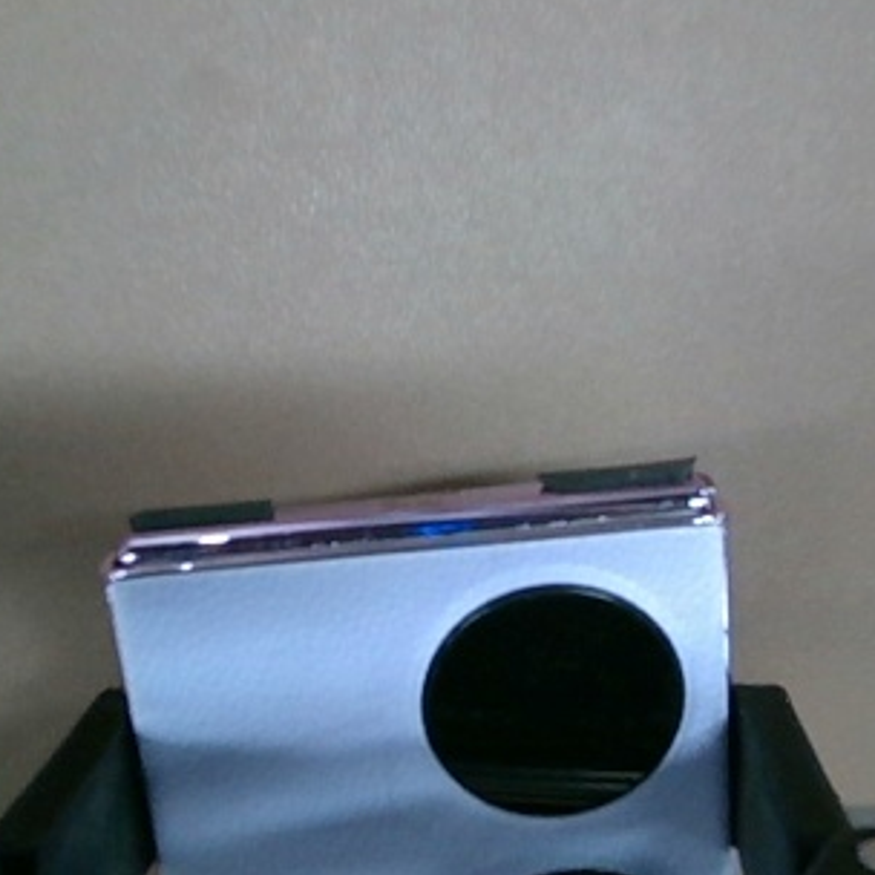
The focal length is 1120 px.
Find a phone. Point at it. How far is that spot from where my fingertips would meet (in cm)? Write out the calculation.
Where the fingertips would meet: pixel (448, 722), depth ≈ 16.4 cm
Phone: pixel (430, 718), depth ≈ 13.6 cm
Ahead = object depth − fingertip depth = 13.6 − 16.4 = -2.8 cm
Right of the fingertips ≈ 0.0 cm
Down from the fingertips ≈ -1.1 cm
Distance = √(ahead² + right² + down²) = √((-2.8)² + 0.0² + (-1.1)²) = 3.0 cm
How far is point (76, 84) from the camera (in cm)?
16.9
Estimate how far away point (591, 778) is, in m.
0.138
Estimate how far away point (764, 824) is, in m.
0.128
